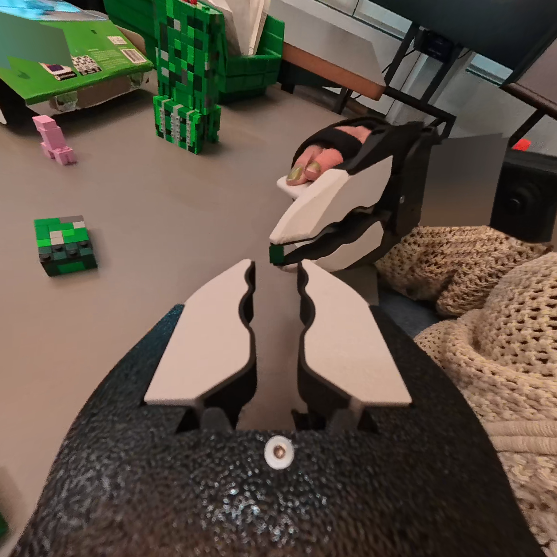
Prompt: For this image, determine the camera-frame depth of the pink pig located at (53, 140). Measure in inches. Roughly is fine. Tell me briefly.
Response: The depth is 10 inches.

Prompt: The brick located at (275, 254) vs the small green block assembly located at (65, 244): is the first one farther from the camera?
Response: No.

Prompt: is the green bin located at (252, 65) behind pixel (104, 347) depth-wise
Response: Yes.

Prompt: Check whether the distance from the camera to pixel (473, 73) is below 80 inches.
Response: No.

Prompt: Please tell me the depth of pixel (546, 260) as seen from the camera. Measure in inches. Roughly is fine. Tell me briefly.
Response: 8 inches from the camera.

